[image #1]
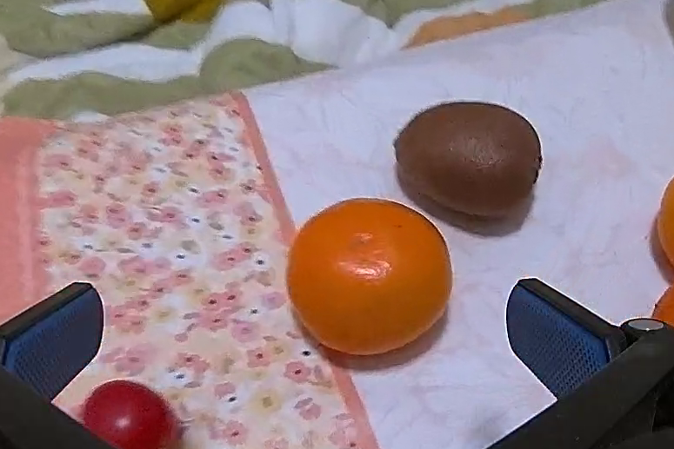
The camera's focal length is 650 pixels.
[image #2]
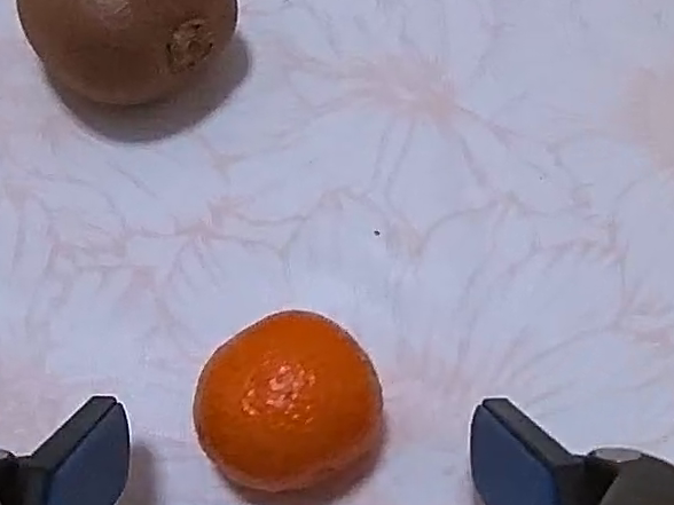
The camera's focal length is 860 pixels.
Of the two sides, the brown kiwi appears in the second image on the left.
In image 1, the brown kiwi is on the right.
